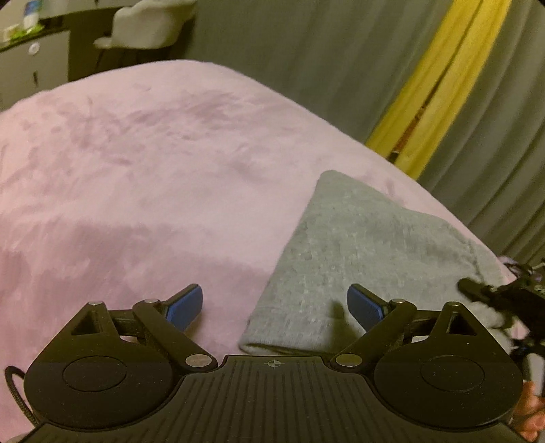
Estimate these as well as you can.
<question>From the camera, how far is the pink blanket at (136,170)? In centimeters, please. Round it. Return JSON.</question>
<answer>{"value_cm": 25}</answer>
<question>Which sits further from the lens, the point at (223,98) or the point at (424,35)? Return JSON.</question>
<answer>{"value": "point at (424,35)"}</answer>
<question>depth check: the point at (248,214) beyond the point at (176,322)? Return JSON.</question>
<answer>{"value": true}</answer>
